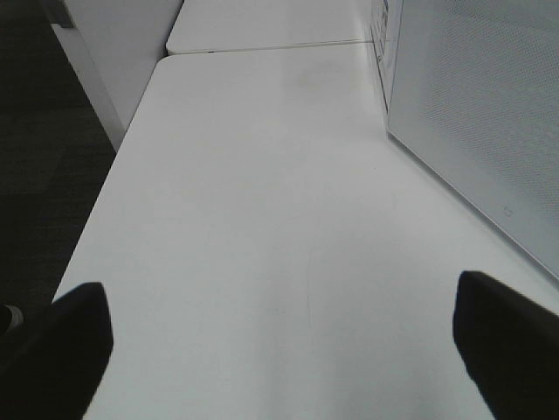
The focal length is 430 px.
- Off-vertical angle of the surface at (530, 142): 1 deg
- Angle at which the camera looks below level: 49 deg
